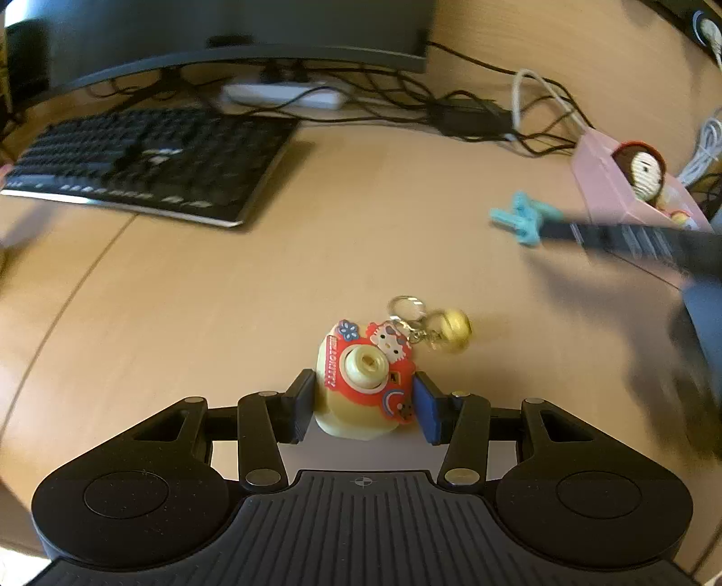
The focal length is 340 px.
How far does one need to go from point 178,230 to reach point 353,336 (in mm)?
173

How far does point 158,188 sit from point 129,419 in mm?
168

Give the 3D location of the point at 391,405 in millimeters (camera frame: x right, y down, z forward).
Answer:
(11, 42, 126)

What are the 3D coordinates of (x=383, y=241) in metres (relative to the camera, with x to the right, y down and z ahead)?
(0.014, -0.039, 0.236)

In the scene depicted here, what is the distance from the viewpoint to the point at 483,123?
35.0 cm

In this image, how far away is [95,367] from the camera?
0.497 feet

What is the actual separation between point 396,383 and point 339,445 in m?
0.048

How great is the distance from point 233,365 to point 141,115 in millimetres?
293

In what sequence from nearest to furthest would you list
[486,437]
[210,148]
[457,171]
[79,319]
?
[486,437]
[79,319]
[210,148]
[457,171]

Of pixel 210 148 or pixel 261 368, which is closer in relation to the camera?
pixel 261 368

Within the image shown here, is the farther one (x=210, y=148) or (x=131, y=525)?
(x=210, y=148)

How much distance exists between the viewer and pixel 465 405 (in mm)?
91

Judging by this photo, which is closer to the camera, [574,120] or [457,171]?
[457,171]

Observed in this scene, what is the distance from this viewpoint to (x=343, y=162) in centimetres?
29.7

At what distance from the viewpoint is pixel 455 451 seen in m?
0.069

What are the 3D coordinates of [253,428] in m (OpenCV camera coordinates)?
(-0.028, 0.033, 0.078)

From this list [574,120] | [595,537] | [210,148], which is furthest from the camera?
[574,120]

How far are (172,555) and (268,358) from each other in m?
0.139

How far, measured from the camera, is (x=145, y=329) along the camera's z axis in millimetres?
173

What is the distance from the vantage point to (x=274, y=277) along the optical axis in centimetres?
20.6

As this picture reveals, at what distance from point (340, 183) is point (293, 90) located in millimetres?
201

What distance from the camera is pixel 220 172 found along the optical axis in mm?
218

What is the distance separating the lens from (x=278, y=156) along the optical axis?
0.810 ft
